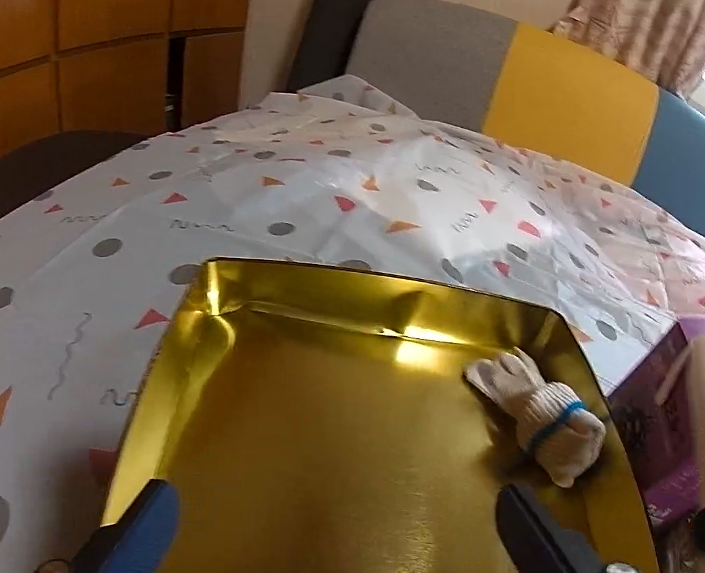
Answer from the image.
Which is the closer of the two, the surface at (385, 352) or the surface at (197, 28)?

Looks like the surface at (385, 352).

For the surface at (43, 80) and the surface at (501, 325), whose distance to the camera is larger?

The surface at (43, 80) is deeper.

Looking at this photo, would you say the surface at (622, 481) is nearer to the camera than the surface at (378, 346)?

yes

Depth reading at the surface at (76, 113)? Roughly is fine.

The camera is 797 mm from the surface at (76, 113).

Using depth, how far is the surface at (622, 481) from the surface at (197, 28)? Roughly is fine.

Roughly 1424 mm.

